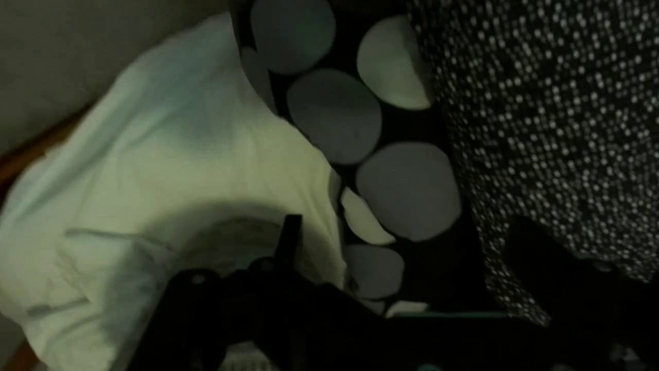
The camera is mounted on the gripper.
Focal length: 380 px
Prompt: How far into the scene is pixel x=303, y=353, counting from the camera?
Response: About 9.5cm

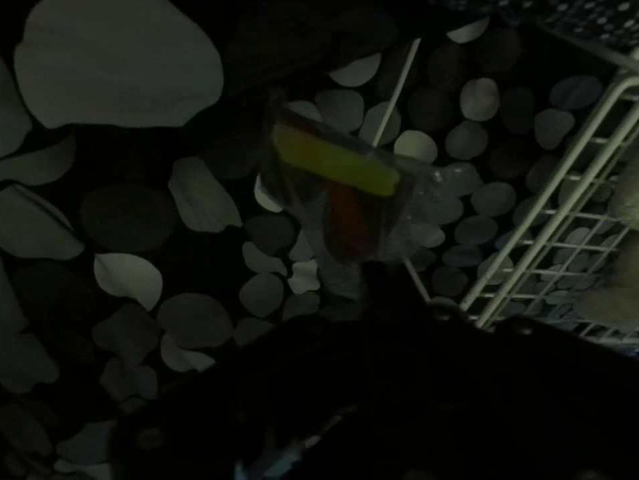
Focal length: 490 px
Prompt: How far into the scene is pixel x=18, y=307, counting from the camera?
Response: About 42.0cm

